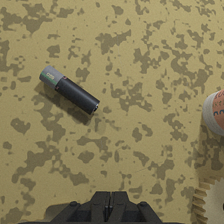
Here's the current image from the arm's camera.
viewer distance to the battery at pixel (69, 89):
0.157 meters
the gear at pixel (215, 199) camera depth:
0.161 meters
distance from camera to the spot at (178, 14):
0.208 meters
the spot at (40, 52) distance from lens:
0.173 meters
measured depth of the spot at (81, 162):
0.162 meters
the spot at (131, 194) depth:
0.164 meters
